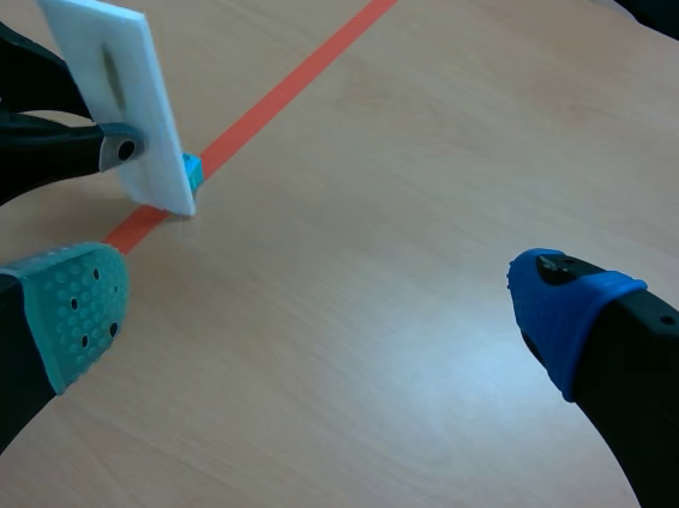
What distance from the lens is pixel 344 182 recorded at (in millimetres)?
364

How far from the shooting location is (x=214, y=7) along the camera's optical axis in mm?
448

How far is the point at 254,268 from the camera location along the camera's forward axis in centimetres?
32.3

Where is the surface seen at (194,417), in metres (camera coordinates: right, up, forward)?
(-0.084, -0.095, 0.275)

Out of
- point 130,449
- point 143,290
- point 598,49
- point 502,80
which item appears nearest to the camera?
point 130,449

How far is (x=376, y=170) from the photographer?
1.221ft

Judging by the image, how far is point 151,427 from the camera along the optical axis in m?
0.271

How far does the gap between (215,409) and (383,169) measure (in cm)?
21.4

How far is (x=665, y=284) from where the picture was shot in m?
0.343

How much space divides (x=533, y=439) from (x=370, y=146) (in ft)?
0.804

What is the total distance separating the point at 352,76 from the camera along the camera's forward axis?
0.422 meters

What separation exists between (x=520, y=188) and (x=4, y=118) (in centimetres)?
33.7

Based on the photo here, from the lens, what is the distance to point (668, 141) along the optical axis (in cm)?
41.7

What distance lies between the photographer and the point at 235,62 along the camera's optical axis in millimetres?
415

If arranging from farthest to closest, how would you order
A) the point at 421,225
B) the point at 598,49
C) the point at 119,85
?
the point at 598,49, the point at 421,225, the point at 119,85

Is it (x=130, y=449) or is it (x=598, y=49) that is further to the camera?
(x=598, y=49)

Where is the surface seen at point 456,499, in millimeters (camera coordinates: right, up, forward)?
(67, -141, 264)

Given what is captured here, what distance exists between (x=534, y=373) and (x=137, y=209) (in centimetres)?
29.5

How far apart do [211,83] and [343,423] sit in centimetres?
29.6

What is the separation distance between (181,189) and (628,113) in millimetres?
408

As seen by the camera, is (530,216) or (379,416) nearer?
(379,416)

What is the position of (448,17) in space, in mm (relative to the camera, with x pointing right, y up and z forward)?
(112, 245, 476)

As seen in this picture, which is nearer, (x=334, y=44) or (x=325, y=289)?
(x=325, y=289)
